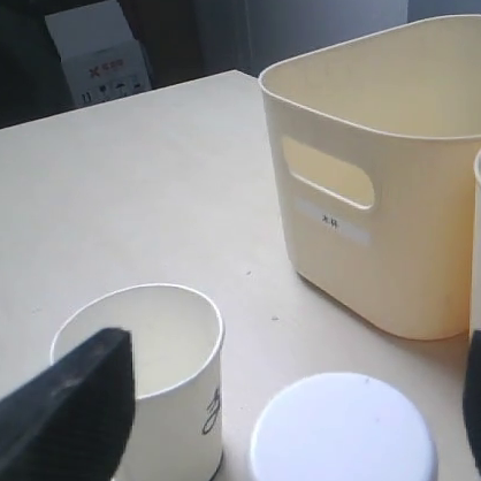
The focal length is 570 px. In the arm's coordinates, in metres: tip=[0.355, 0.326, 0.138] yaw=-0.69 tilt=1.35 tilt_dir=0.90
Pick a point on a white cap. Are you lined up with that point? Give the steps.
White cap: pixel (344, 448)
Spot straight below the gripper: (307, 406)
Error right in the image ≈ 0.007 m
Error up in the image ≈ -0.011 m
Image right, in the arm's axes = (cos(yaw), sin(yaw)) = (cos(-0.69), sin(-0.69)) = (0.771, -0.637)
Image up, in the arm's axes = (-sin(yaw), cos(yaw)) = (0.637, 0.771)
Move = error right × image right + error up × image up = 0.007 × (0.771, -0.637) + (-0.011) × (0.637, 0.771) = (-0.002, -0.013) m
Goal = tip + move = (0.355, 0.326) + (-0.002, -0.013) = (0.353, 0.313) m
Length of the move = √((-0.002)² + (-0.013)²) = 0.013 m
Lined up (within 0.02 m)? 0.013 < 0.02, so yes
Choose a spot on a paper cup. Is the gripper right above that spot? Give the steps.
Paper cup: pixel (173, 457)
Spot straight below the gripper: (307, 406)
Error right in the image ≈ -0.066 m
Error up in the image ≈ 0.071 m, ignoring height (the point only appears below the landing spot because of the viewpoint)
Image right, in the arm's axes = (cos(yaw), sin(yaw)) = (cos(-0.69), sin(-0.69)) = (0.771, -0.637)
Image up, in the arm's axes = (-sin(yaw), cos(yaw)) = (0.637, 0.771)
Move = error right × image right + error up × image up = -0.066 × (0.771, -0.637) + 0.071 × (0.637, 0.771) = (-0.006, 0.097) m
Goal = tip + move = (0.355, 0.326) + (-0.006, 0.097) = (0.349, 0.423) m
Length of the move = √((-0.006)² + 0.097²) = 0.097 m
Lined up (within 0.02 m)? 0.097 ≥ 0.02, so no
